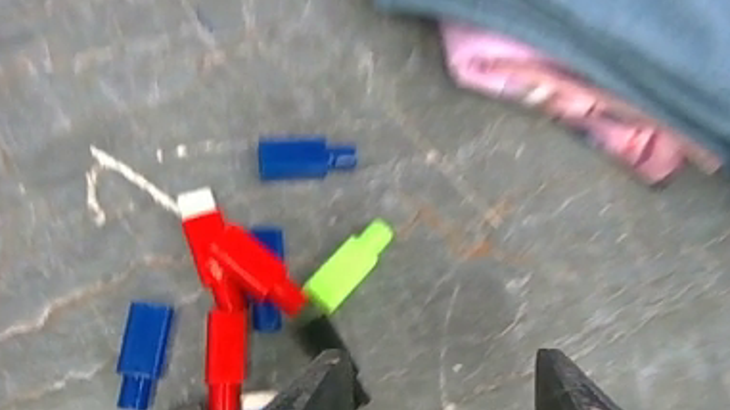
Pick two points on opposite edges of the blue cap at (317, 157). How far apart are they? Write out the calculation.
True span ≈ 3.4 cm
Edge pixels: (257, 160), (357, 156)
Span in the image = √((357 - 257)² + (160 - 156)²) = 100 px
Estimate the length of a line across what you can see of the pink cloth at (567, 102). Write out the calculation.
True span ≈ 10.9 cm
Edge pixels: (444, 39), (682, 162)
Span in the image = √((682 - 444)² + (162 - 39)²) = 268 px
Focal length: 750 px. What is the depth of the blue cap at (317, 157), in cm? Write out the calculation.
Distance from the camera = focal length × true span / span in the image = 750 × 3.4 / 100 = 25.5 cm
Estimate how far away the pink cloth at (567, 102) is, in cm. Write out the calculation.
Distance from the camera = focal length × true span / span in the image = 750 × 10.9 / 268 = 30.5 cm
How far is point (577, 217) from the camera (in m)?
0.295
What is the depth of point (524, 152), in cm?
29.4
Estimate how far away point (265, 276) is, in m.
0.231
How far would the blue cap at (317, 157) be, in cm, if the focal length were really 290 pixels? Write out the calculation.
Distance from the camera = focal length × true span / span in the image = 290 × 3.4 / 100 = 9.9 cm
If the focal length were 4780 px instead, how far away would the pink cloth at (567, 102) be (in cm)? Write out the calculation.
Distance from the camera = focal length × true span / span in the image = 4780 × 10.9 / 268 = 194.4 cm
